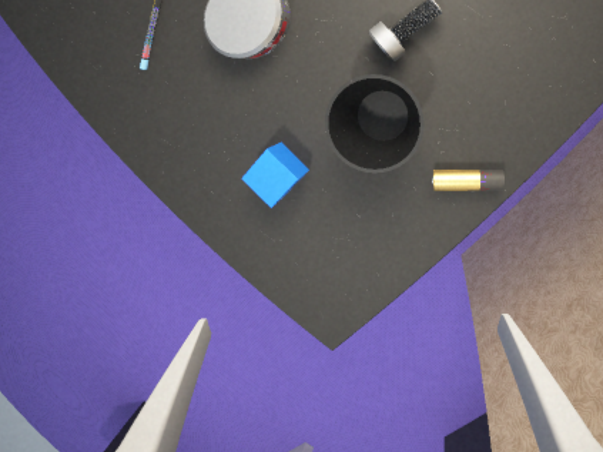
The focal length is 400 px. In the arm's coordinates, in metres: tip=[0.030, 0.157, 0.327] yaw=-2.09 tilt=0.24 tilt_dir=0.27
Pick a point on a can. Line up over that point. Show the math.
Can: at (247, 17)
Going straight down, the gripper lands at: (402, 151)
Offset right in the picture ≈ -0.145 m
Offset up in the picture ≈ 0.137 m
Picture right, in the arm's axes = (cos(yaw), sin(yaw)) = (cos(-2.09), sin(-2.09)) = (-0.496, -0.868)
Picture up, in the arm's axes = (-sin(yaw), cos(yaw)) = (0.868, -0.496)
Move = offset right · picture right + offset up · picture up = -0.145 · (-0.496, -0.868) + 0.137 · (0.868, -0.496) = (0.191, 0.058) m
New position = tip + move = (0.030, 0.157) + (0.191, 0.058) = (0.221, 0.215) m
Distance to move = √(0.191² + 0.058²) = 0.200 m
Lined up already (within 0.02 m)? 0.200 ≥ 0.02, so no
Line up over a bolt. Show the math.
Bolt: at (408, 24)
Going straight down, the gripper lands at: (402, 151)
Offset right in the picture ≈ 0.006 m
Offset up in the picture ≈ 0.123 m
Picture right, in the arm's axes = (cos(yaw), sin(yaw)) = (cos(-2.09), sin(-2.09)) = (-0.496, -0.868)
Picture up, in the arm's axes = (-sin(yaw), cos(yaw)) = (0.868, -0.496)
Move = offset right · picture right + offset up · picture up = 0.006 · (-0.496, -0.868) + 0.123 · (0.868, -0.496) = (0.104, -0.066) m
New position = tip + move = (0.030, 0.157) + (0.104, -0.066) = (0.134, 0.091) m
Distance to move = √(0.104² + (-0.066)²) = 0.123 m
Lined up already (within 0.02 m)? 0.123 ≥ 0.02, so no
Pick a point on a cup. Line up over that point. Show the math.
Cup: at (374, 123)
Going straight down, the gripper lands at: (402, 151)
Offset right in the picture ≈ -0.028 m
Offset up in the picture ≈ 0.028 m
Picture right, in the arm's axes = (cos(yaw), sin(yaw)) = (cos(-2.09), sin(-2.09)) = (-0.496, -0.868)
Picture up, in the arm's axes = (-sin(yaw), cos(yaw)) = (0.868, -0.496)
Move = offset right · picture right + offset up · picture up = -0.028 · (-0.496, -0.868) + 0.028 · (0.868, -0.496) = (0.038, 0.010) m
New position = tip + move = (0.030, 0.157) + (0.038, 0.010) = (0.068, 0.167) m
Distance to move = √(0.038² + 0.010²) = 0.039 m
Lined up already (within 0.02 m)? 0.039 ≥ 0.02, so no
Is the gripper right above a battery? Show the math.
Battery: at (468, 180)
Going straight down, the gripper lands at: (402, 151)
Offset right in the picture ≈ 0.066 m
Offset up in the picture ≈ -0.022 m
Picture right, in the arm's axes = (cos(yaw), sin(yaw)) = (cos(-2.09), sin(-2.09)) = (-0.496, -0.868)
Picture up, in the arm's axes = (-sin(yaw), cos(yaw)) = (0.868, -0.496)
Move = offset right · picture right + offset up · picture up = 0.066 · (-0.496, -0.868) + (-0.022) · (0.868, -0.496) = (-0.052, -0.046) m
New position = tip + move = (0.030, 0.157) + (-0.052, -0.046) = (-0.022, 0.111) m
Distance to move = √((-0.052)² + (-0.046)²) = 0.069 m
Lined up (within 0.02 m)? 0.069 ≥ 0.02, so no
